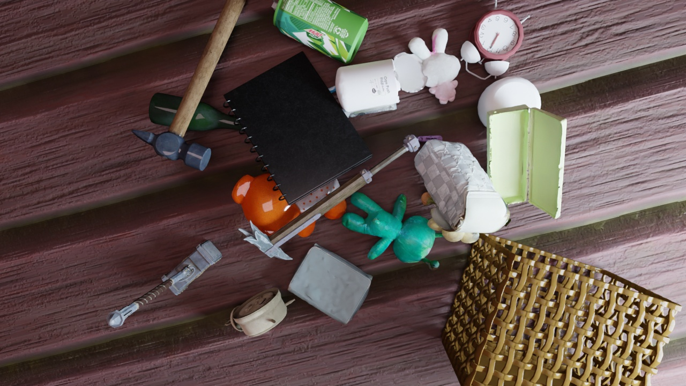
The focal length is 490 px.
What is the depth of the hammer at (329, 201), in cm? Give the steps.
Edge pixels: (246, 241), (420, 145)
Actual span across the view ~ 32.9 cm
Apparent span = sqrt((420 - 246)**2 + (241 - 145)**2) = 199 px
Distance from the camera = focal length * actual span / apparent span = 490 * 32.9 / 199 = 81.0 cm
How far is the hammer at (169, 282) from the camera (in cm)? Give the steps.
Edge pixels: (113, 327), (217, 248)
Actual span across the view ~ 20.2 cm
Apparent span = sqrt((217 - 113)**2 + (327 - 248)**2) = 131 px
Distance from the camera = focal length * actual span / apparent span = 490 * 20.2 / 131 = 75.6 cm
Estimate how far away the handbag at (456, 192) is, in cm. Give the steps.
Edge pixels: (428, 140), (486, 233)
Actual span across the view ~ 18.5 cm
Apparent span = sqrt((486 - 428)**2 + (233 - 140)**2) = 110 px
Distance from the camera = focal length * actual span / apparent span = 490 * 18.5 / 110 = 82.4 cm
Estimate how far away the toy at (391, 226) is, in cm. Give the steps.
Edge pixels: (351, 196), (438, 266)
Actual span across the view ~ 19.6 cm
Apparent span = sqrt((438 - 351)**2 + (266 - 196)**2) = 112 px
Distance from the camera = focal length * actual span / apparent span = 490 * 19.6 / 112 = 85.8 cm
